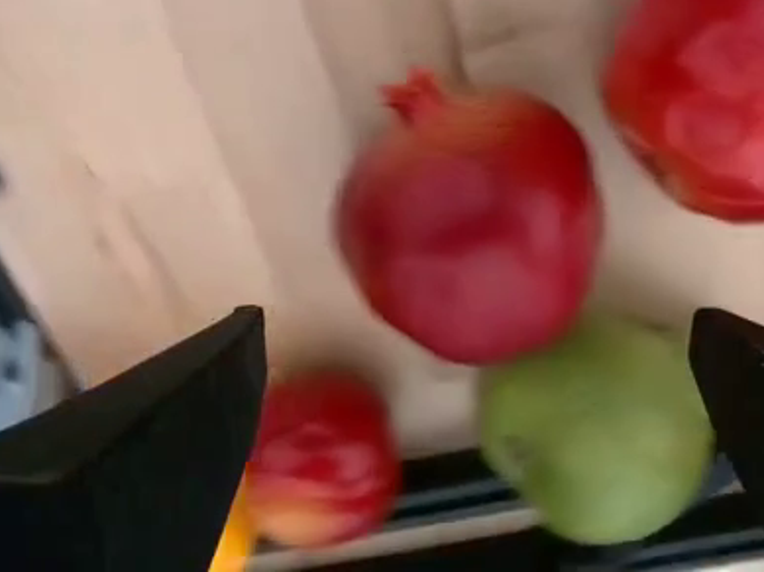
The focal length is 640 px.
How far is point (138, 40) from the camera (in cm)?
20.1
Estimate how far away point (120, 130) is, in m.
0.211
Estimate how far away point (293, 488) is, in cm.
19.4
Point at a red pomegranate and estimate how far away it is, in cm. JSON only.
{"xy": [470, 223], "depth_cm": 15.0}
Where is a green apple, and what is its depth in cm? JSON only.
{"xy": [598, 431], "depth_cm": 18.6}
